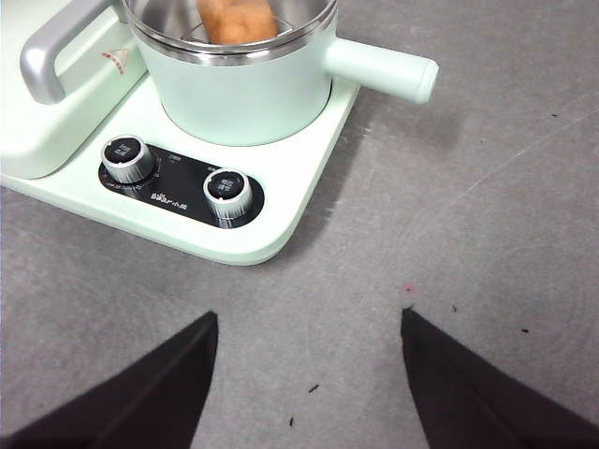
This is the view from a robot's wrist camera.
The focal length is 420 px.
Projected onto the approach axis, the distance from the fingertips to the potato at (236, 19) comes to 23.5 cm.
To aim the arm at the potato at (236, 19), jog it 5.1 cm left and 9.9 cm up.
